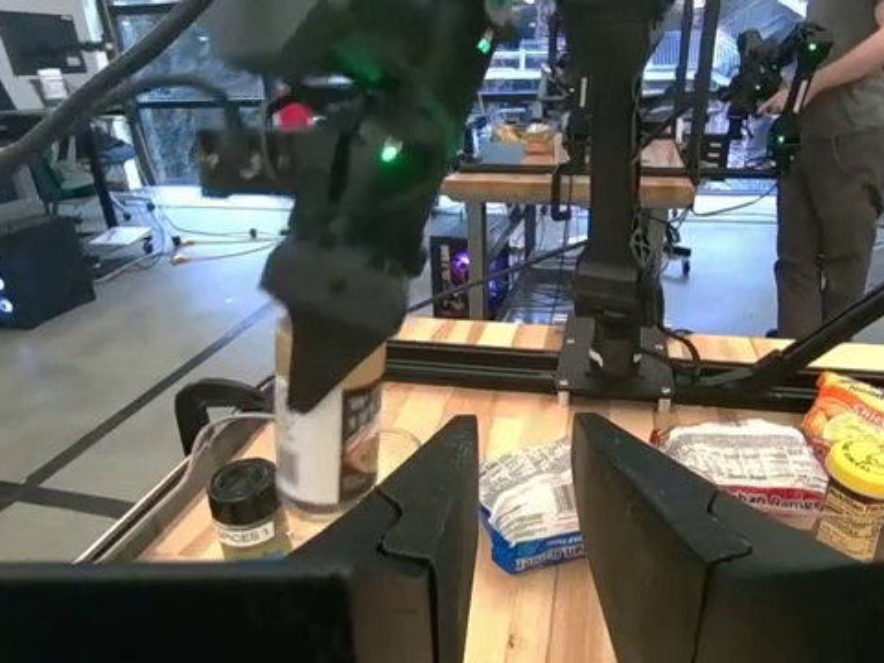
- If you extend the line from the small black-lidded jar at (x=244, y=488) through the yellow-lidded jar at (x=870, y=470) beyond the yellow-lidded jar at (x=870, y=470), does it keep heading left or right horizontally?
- Right.
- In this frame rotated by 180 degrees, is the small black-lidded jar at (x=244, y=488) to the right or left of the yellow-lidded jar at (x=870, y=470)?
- Right.
